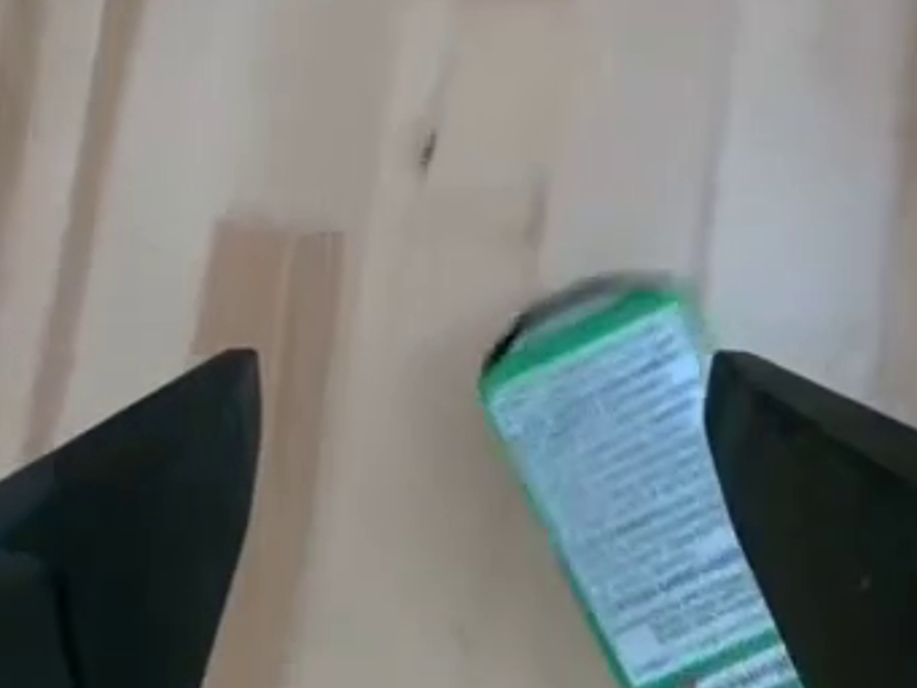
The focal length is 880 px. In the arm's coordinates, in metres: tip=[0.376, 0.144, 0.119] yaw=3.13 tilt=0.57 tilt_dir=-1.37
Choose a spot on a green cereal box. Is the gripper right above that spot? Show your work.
Green cereal box: pixel (598, 366)
Spot straight below the gripper: (498, 395)
Error right in the picture: about 0.017 m
Error up in the picture: about 0.005 m
Picture right, in the arm's axes = (cos(yaw), sin(yaw)) = (cos(3.13), sin(3.13)) = (-1.000, 0.012)
Picture up, in the arm's axes = (-sin(yaw), cos(yaw)) = (-0.012, -1.000)
Move = error right * picture right + error up * picture up = 0.017 * (-1.000, 0.012) + 0.005 * (-0.012, -1.000) = (-0.017, -0.005) m
Goal = tip + move = (0.376, 0.144) + (-0.017, -0.005) = (0.359, 0.139) m
Length of the move = sqrt((-0.017)^2 + (-0.005)^2) = 0.018 m
Lined up (within 0.02 m)? 0.018 < 0.02, so yes
